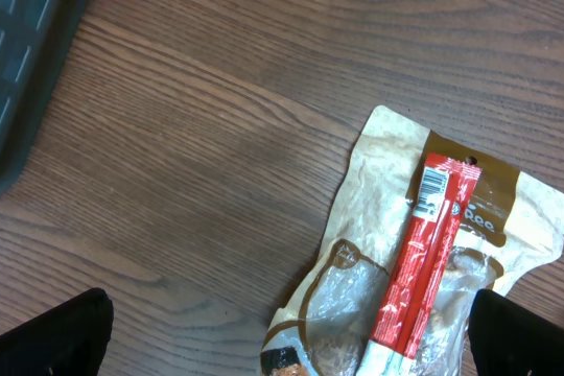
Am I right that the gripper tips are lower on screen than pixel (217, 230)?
yes

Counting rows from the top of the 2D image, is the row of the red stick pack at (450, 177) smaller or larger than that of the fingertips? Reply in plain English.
The row number is smaller for the red stick pack at (450, 177).

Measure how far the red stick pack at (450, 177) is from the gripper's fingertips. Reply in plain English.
roughly 6.4 inches

